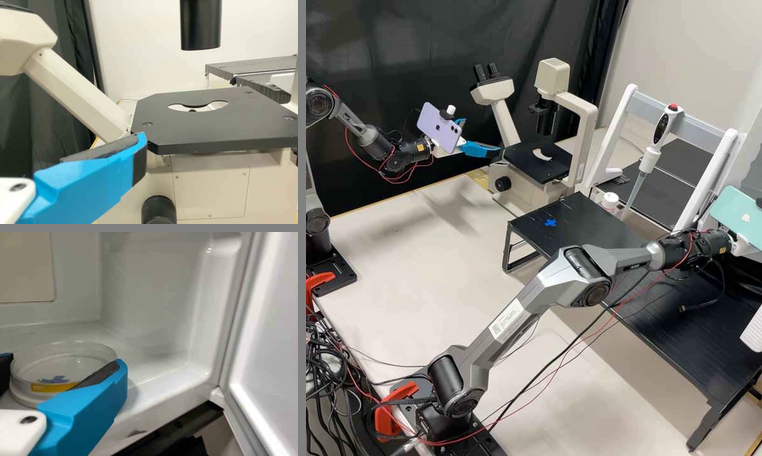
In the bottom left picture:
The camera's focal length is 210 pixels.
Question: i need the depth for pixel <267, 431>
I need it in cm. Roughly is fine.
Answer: 17

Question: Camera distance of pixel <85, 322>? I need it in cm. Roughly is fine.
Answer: 39

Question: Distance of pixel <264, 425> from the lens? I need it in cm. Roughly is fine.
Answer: 17

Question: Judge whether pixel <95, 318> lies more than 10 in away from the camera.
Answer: Yes.

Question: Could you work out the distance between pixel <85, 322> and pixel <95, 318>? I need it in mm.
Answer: 18

